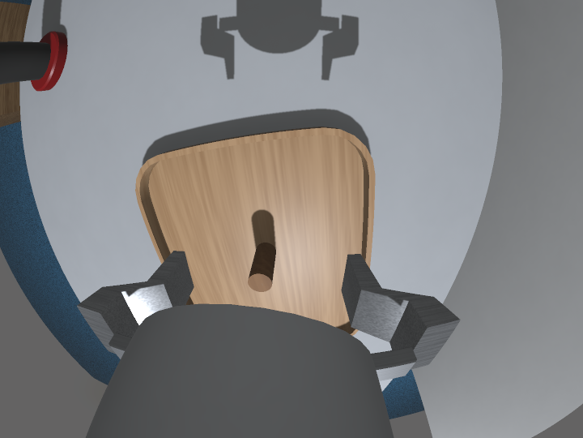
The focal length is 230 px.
Estimate the camera's range to the tray seen at [261, 205]. I need it in cm. A rough figure will do.
23 centimeters.
Estimate the camera's range to the cylinder seen at [262, 268]. I need it in cm. A rough figure will do.
21 centimeters.
Estimate the camera's range to point [494, 294]. I need it in cm. A rough figure will do.
37 centimeters.
